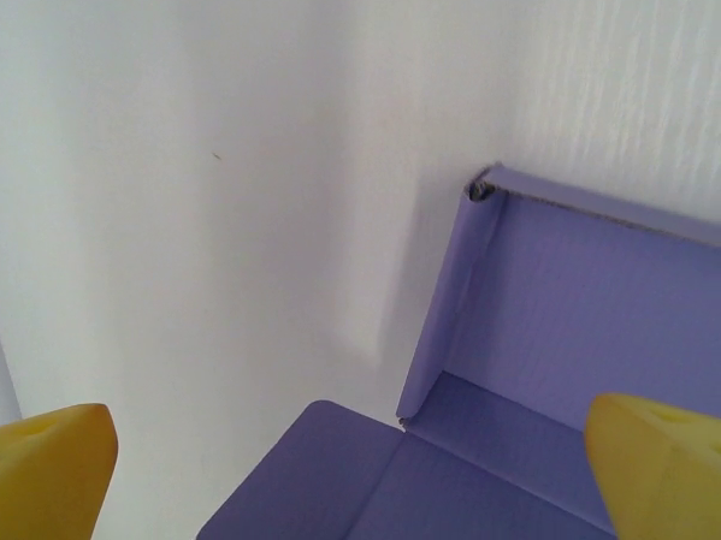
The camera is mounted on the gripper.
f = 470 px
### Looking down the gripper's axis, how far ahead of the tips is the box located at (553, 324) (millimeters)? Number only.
92

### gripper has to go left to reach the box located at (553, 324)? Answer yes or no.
no

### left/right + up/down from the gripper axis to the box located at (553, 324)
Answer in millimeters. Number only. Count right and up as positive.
(87, -39)

